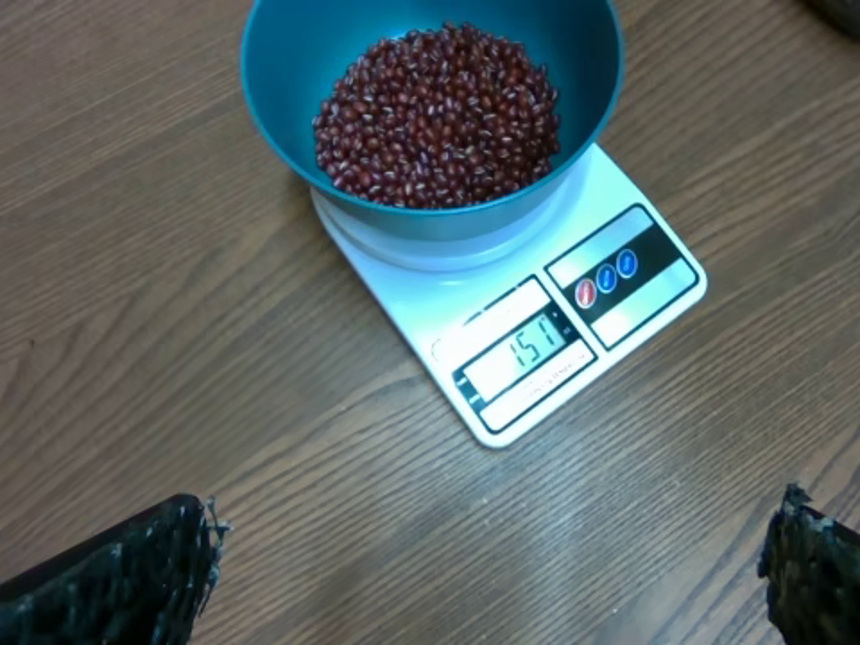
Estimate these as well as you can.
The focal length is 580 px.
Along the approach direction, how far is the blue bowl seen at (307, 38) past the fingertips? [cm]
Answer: roughly 25.0 centimeters
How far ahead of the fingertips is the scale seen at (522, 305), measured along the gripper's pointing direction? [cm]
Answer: roughly 20.6 centimeters
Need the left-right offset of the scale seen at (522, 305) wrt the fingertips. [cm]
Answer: right 1.4 centimeters
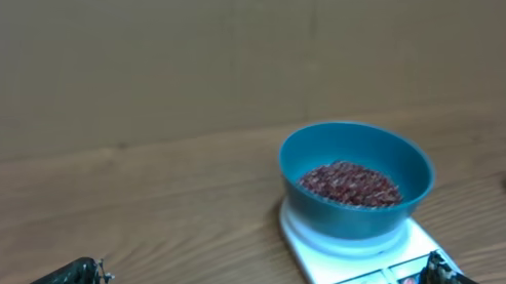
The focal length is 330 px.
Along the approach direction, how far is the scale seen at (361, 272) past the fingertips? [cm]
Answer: roughly 18.5 centimeters
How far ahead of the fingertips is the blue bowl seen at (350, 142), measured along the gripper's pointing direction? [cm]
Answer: roughly 33.8 centimeters
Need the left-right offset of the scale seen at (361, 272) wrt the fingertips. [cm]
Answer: right 10.0 centimeters
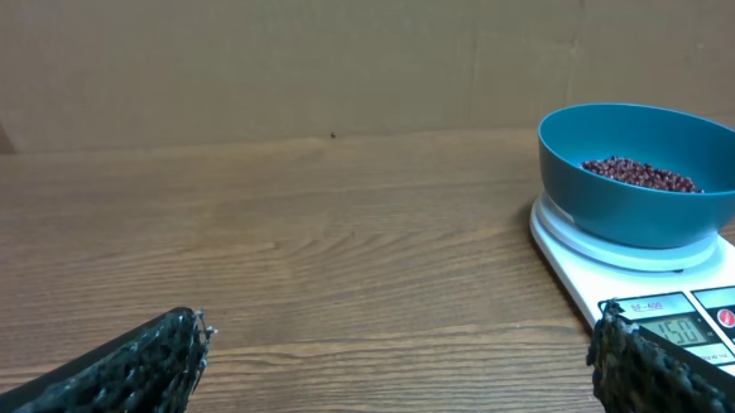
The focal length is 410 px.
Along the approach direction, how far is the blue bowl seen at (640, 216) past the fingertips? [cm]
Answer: roughly 17.7 centimeters
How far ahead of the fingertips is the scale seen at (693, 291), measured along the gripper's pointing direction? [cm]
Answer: roughly 16.3 centimeters
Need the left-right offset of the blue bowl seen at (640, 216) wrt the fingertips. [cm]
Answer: right 16.7 centimeters
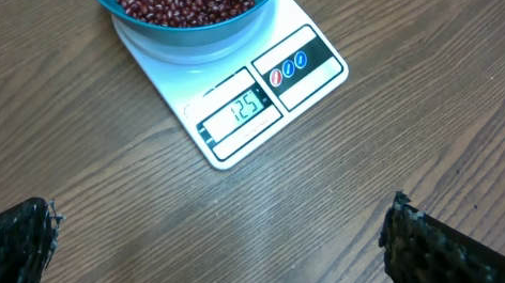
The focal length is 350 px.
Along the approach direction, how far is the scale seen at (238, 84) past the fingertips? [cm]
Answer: roughly 20.6 centimeters
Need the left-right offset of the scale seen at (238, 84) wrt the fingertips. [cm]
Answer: right 1.4 centimeters
